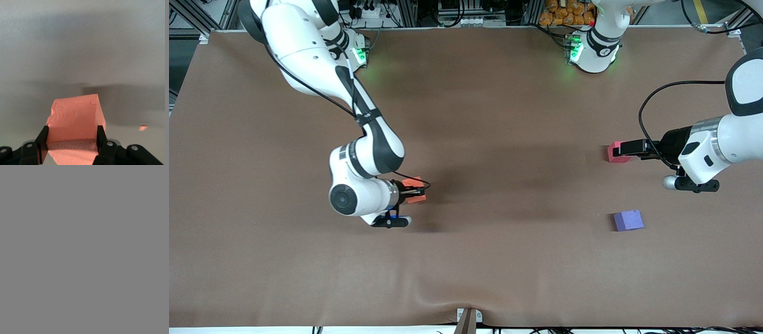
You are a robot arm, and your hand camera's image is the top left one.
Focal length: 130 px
Question: Checking: how far is the surface at 117,120 from the orange block at 74,117? Tell me briefly.
Answer: It's about 111 millimeters.

Question: Checking: how far is the surface at 149,17 from the surface at 122,80? Tell me briefly.
Answer: It's about 86 millimeters.

Question: Checking: how far is the surface at 95,83 from the surface at 162,110? Tell me briefly.
Answer: It's about 109 millimeters.

Question: Checking: how far is the surface at 128,24 from the surface at 24,127? Tell me briefly.
Answer: It's about 293 millimeters.

Question: what depth is the orange block at 74,117 at
Tell me briefly.
Answer: Looks like 149 millimeters.

Question: farther from camera: the surface at 24,127 than the surface at 117,120? Answer yes or no.
Answer: Yes.

Question: The surface at 128,24 or the surface at 122,80, farther from camera? Tell me briefly.
Answer: The surface at 122,80 is deeper.

Question: Next: the surface at 95,83 or the surface at 149,17, which is closer to the camera? Tell me briefly.
Answer: I'd say the surface at 149,17.

